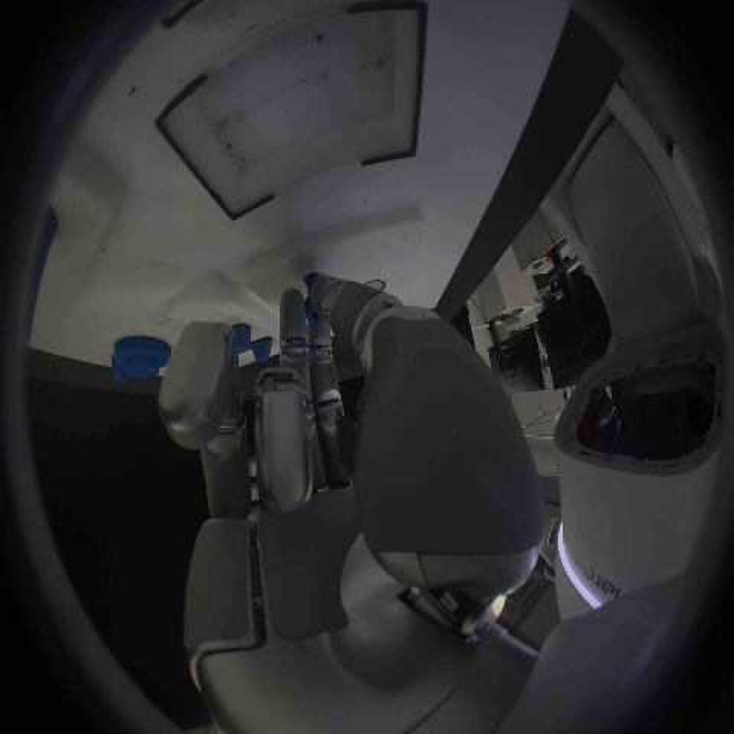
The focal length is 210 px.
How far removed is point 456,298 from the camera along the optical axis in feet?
0.844

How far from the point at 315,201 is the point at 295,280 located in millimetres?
53

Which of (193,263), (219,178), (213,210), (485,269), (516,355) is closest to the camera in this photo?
(219,178)

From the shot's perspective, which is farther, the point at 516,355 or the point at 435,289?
the point at 516,355

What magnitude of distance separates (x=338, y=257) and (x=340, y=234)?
0.017 meters

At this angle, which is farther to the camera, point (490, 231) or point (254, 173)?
point (490, 231)

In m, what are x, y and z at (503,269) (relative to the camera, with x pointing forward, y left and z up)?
(1.232, -1.033, 0.566)

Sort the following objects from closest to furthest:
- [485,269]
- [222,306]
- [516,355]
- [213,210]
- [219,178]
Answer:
[219,178]
[213,210]
[222,306]
[485,269]
[516,355]

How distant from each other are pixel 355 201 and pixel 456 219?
0.234 ft

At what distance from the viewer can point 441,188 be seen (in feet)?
0.298

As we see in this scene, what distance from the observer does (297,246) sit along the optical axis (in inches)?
4.10

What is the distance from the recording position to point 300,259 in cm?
11.2

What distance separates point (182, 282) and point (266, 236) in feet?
0.205

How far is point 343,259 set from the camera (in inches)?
4.78

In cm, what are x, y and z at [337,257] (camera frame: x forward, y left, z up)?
(11.9, 1.5, 5.3)

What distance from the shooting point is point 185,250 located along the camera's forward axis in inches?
3.09

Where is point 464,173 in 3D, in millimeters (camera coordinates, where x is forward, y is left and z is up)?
(82, -53, 81)

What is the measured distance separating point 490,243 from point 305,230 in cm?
15.5

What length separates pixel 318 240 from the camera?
10.3 cm

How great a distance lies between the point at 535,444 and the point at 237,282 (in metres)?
3.923

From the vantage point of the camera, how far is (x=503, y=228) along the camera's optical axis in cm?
13.2

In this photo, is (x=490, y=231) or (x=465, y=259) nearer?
(x=490, y=231)

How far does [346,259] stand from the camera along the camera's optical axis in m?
0.122
